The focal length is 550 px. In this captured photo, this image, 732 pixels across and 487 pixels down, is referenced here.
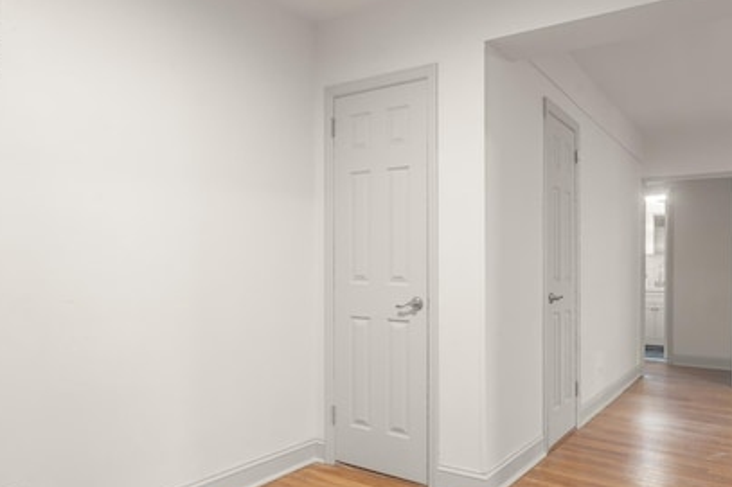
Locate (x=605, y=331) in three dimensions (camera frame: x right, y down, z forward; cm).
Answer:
(211, 78, 470)

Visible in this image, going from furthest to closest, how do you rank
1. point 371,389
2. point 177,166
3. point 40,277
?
point 371,389
point 177,166
point 40,277

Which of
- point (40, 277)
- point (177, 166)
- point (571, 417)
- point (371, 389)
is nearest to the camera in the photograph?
point (40, 277)

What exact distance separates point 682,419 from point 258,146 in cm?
380

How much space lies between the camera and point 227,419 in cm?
282

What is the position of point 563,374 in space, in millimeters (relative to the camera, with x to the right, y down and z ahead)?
(1390, 925, 3726)

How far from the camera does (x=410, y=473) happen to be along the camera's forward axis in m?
2.95

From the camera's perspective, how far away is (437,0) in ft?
9.87

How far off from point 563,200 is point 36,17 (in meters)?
3.13

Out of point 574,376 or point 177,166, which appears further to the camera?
point 574,376

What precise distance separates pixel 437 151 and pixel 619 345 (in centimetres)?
332

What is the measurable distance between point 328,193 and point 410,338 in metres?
1.02

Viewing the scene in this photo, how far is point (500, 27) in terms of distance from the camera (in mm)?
2790

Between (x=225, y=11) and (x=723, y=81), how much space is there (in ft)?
12.5

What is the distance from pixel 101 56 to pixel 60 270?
916 millimetres

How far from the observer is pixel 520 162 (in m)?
3.20

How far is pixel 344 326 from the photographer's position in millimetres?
3295

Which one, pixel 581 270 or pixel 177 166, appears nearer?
pixel 177 166

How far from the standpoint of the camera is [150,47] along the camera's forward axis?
260 centimetres

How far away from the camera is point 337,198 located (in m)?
3.34

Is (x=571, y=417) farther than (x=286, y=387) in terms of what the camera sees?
Yes

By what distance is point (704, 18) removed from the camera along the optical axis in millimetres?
2519

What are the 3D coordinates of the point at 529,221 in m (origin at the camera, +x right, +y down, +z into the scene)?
(0.99, -0.12, 3.28)
